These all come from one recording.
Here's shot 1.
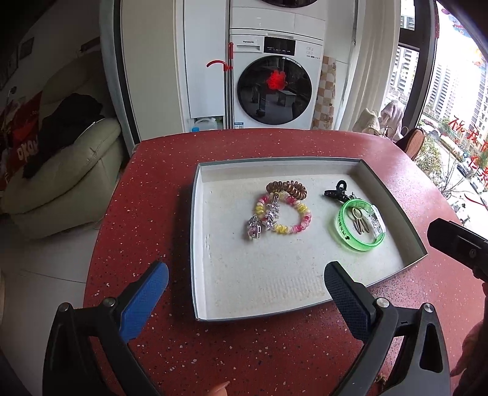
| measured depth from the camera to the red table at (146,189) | 281mm |
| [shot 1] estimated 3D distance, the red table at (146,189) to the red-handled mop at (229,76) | 810mm |
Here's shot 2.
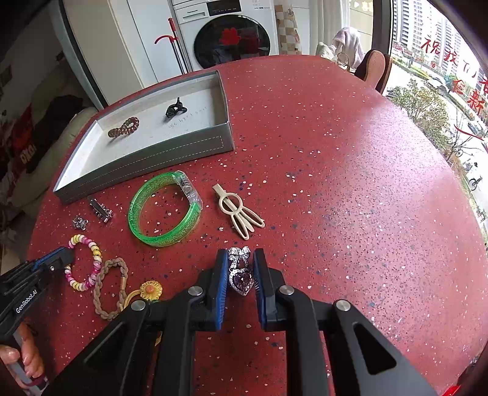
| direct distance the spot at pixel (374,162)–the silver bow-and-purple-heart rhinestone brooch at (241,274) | 181mm |
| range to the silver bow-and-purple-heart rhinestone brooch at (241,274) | 117mm |
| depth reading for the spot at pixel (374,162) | 162mm |
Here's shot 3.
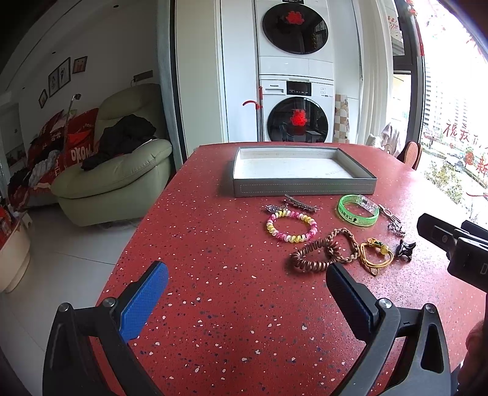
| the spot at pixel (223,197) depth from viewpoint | 348mm |
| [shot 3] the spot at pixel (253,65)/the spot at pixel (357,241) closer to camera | the spot at pixel (357,241) |
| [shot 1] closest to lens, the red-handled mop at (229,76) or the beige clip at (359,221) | the beige clip |
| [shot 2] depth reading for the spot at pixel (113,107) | 404mm |
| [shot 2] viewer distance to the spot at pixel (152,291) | 123mm |
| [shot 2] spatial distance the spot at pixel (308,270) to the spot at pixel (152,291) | 117mm |
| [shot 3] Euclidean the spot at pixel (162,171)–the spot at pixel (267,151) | 790mm |
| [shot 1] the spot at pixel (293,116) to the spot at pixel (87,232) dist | 1543mm |
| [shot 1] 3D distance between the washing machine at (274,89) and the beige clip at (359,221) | 1098mm |
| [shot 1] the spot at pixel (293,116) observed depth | 1171mm |
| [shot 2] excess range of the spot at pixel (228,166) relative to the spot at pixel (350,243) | 59mm |
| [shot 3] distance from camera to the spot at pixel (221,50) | 1009mm |
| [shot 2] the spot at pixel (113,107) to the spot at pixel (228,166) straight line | 494mm |
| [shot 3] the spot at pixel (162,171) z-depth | 1042mm |
